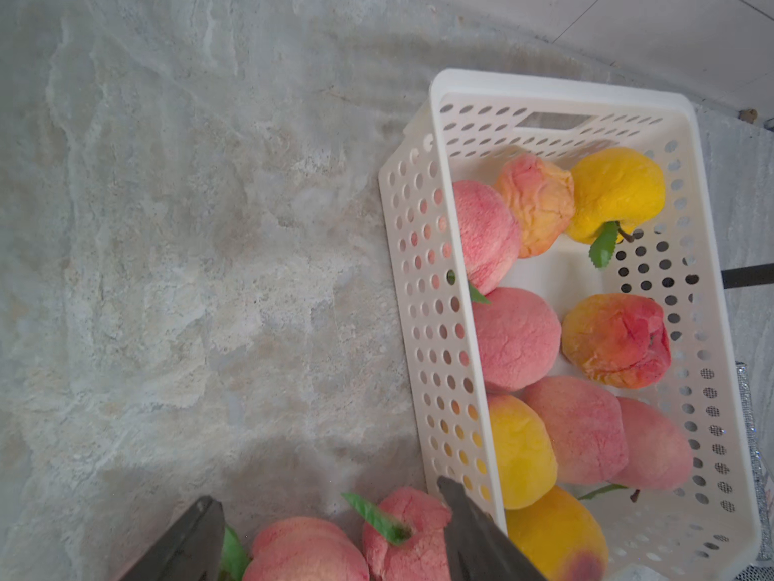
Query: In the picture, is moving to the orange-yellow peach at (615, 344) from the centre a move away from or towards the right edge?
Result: towards
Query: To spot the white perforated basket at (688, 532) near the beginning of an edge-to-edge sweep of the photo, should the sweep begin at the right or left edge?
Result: right
